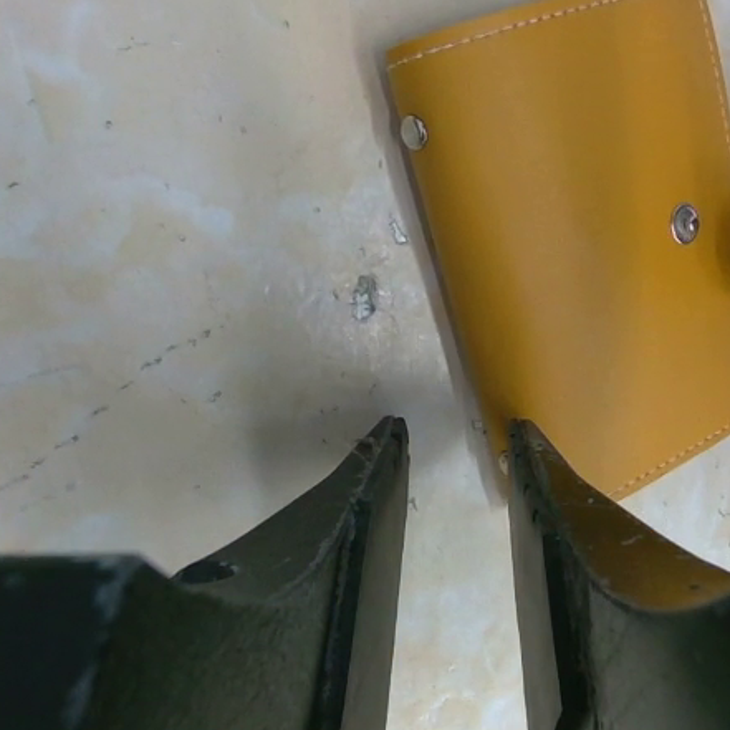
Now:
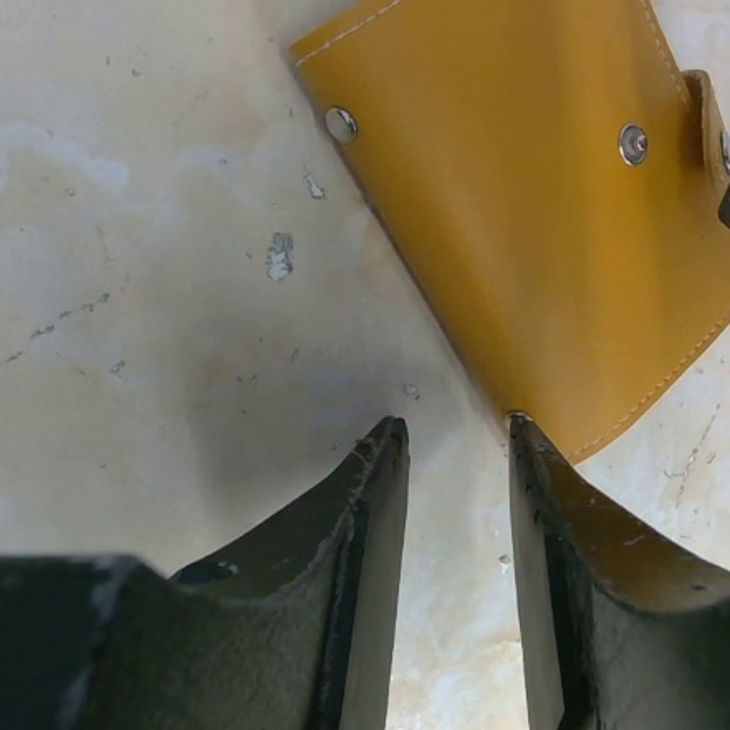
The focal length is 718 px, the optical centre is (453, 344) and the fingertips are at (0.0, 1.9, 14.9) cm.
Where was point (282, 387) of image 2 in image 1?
[359, 419]
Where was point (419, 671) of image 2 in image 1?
[473, 691]
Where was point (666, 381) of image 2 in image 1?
[725, 430]
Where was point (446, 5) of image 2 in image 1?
[528, 47]
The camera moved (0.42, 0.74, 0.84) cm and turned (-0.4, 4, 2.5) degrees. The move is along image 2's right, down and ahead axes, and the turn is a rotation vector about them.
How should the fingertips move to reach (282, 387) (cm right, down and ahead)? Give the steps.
Same point in image 1: (359, 419)
Lens distortion: small
Corrected for the turn = (359, 419) rotated by (0.4, -4, -2.5) degrees = (311, 420)
Disparity in y = 420 - 387 = 33 px
Pixels from centre = 420 - 344 = 76 px
Depth = (focal length · move down - pixels from centre · move ahead) / disparity = (718 · 0.74 - 76 · 0.84) / 33 = (531.32 - 63.84) / 33 = 467.48 / 33 = 14.2 cm
Right of the camera = (x - centre x) · depth / focal length = (282 - 453) · 14.2 / 718 = -3.4 cm
Down from the camera = (y - centre y) · depth / focal length = (387 - 344) · 14.2 / 718 = 0.9 cm
From the fingertips = (right, down, depth) - fingertips = (-3.4, 0.9, 14.2) - (0.0, 1.9, 14.9) = (-3.4, -1.0, -0.7) cm
Between the fingers? maybe
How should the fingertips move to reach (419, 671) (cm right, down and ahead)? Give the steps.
Same point in image 1: (473, 691)
Lens distortion: small
Corrected for the turn = (473, 691) rotated by (0.4, -4, -2.5) degrees = (438, 685)
Disparity in x = 438 - 419 = 19 px
Pixels from centre = 438 - 453 = -15 px
Depth = (focal length · move right - pixels from centre · move ahead) / disparity = (718 · 0.42 - (-15) · 0.84) / 19 = (301.56 - (-12.6)) / 19 = 314.16 / 19 = 16.5 cm
Right of the camera = (x - centre x) · depth / focal length = (419 - 453) · 16.5 / 718 = -0.8 cm
Down from the camera = (y - centre y) · depth / focal length = (671 - 344) · 16.5 / 718 = 7.5 cm
From the fingertips = (right, down, depth) - fingertips = (-0.8, 7.5, 16.5) - (0.0, 1.9, 14.9) = (-0.8, 5.6, 1.6) cm
Between the fingers? no
